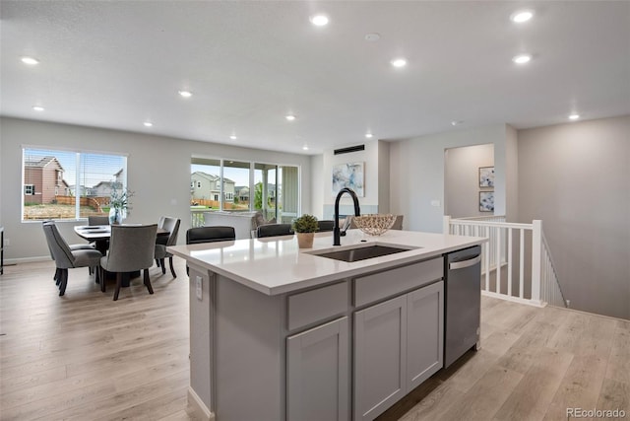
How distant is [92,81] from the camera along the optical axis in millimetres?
3707

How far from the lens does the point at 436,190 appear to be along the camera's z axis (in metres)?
6.80

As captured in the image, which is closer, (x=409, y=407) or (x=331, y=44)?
(x=409, y=407)

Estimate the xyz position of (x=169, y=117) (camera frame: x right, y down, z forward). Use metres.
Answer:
(-2.48, -1.58, 5.33)

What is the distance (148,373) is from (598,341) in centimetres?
352

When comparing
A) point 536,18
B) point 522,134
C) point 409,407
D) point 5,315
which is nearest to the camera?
point 409,407

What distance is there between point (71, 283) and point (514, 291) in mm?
7456

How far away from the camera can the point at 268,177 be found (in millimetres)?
9102

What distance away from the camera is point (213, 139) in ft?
24.0

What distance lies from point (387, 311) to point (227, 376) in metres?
0.83

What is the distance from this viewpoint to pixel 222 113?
16.7ft

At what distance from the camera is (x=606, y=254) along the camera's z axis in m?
5.31

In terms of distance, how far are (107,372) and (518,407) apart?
2.61 meters

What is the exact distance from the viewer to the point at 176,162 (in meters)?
7.20

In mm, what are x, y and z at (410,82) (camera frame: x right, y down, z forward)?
(1150, -1534, 3736)

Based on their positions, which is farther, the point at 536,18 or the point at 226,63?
the point at 226,63

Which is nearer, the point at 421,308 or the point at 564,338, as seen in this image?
the point at 421,308

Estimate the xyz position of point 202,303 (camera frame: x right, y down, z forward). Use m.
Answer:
(-0.59, 0.49, 1.64)

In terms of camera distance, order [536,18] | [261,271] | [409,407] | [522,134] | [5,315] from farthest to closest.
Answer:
[522,134] → [5,315] → [536,18] → [409,407] → [261,271]

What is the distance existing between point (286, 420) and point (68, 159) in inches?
275

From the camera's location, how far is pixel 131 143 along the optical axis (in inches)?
259

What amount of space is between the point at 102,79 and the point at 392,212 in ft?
20.7

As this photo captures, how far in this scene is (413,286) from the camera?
1752 mm
